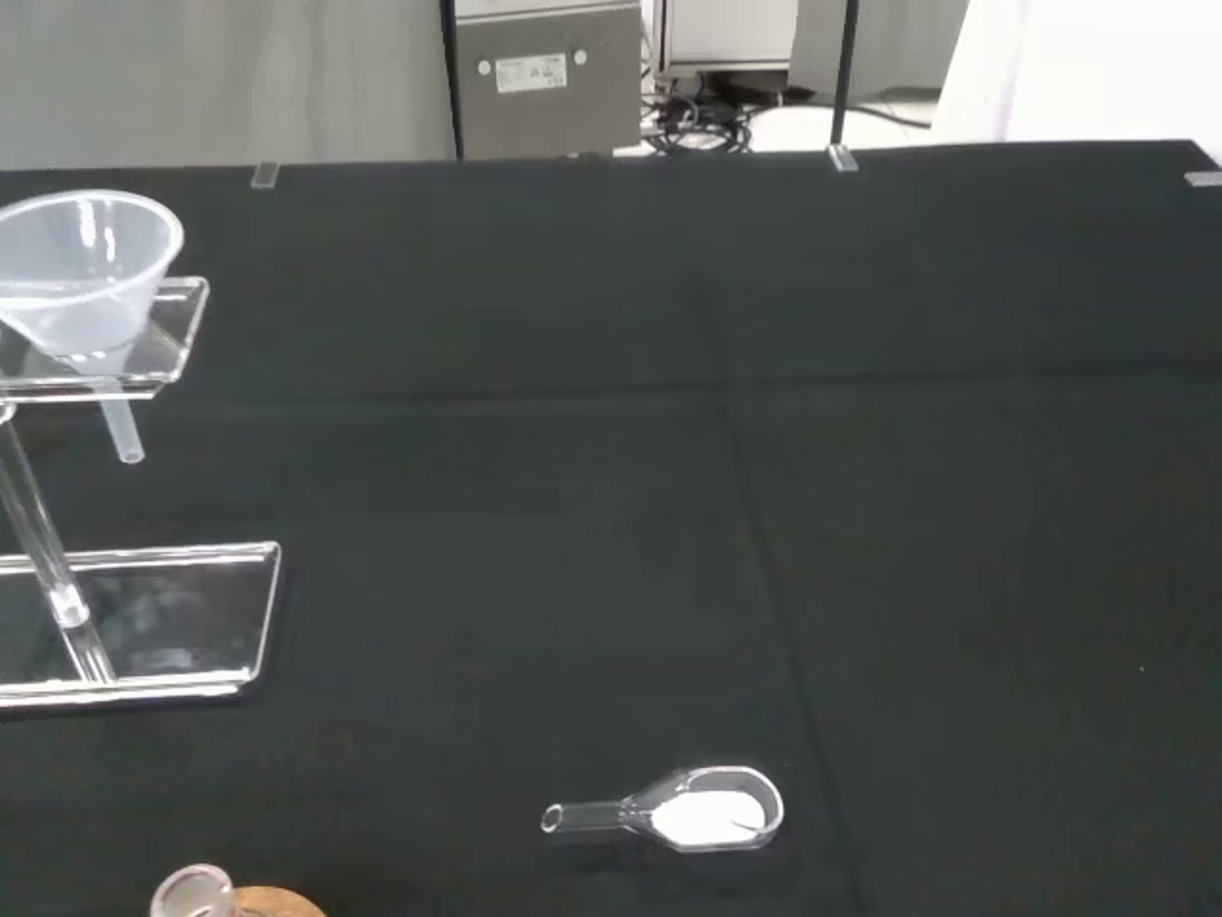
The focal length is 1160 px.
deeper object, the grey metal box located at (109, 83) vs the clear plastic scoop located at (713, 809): The grey metal box.
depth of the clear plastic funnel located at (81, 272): 50.2 cm.
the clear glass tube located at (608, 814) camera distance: 53.0 cm.
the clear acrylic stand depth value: 61.2 cm.
